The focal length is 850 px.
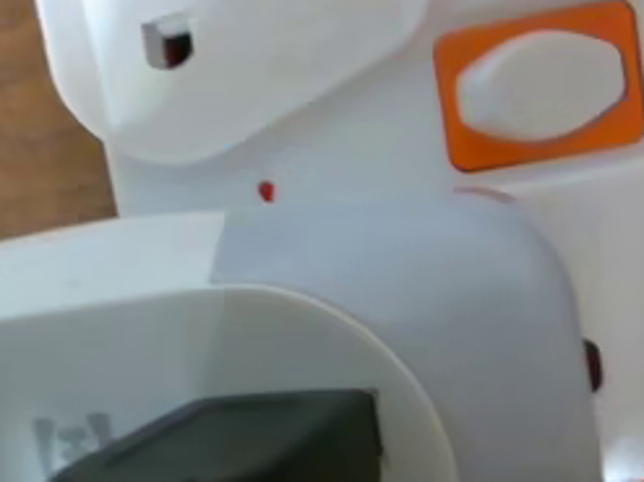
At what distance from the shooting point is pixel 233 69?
0.331 feet

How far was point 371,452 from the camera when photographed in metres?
0.066

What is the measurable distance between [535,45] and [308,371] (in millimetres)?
48

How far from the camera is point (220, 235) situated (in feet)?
0.252

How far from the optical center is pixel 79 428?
0.076 m

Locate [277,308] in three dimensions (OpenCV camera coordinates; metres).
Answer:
(-0.004, 0.006, 0.071)

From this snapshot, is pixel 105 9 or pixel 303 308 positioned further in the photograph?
pixel 105 9

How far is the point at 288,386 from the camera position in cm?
7.0

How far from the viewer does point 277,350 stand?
0.071m

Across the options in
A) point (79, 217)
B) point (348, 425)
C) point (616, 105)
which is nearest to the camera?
point (348, 425)

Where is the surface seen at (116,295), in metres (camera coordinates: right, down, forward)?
(-0.018, 0.005, 0.074)

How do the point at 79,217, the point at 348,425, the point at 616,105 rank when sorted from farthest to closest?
the point at 79,217, the point at 616,105, the point at 348,425

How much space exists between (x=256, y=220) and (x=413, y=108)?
0.029 m

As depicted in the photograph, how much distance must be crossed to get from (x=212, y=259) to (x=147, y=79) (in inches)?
1.50

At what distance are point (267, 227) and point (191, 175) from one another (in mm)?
30

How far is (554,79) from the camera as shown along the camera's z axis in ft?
0.323

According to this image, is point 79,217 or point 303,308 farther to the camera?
point 79,217

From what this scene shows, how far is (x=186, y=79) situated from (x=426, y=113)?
0.028m

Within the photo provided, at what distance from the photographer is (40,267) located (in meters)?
0.079

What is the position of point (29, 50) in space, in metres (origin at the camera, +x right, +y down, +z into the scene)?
(-0.049, -0.032, 0.139)

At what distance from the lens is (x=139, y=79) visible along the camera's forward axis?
0.104m

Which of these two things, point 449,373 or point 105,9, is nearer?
point 449,373
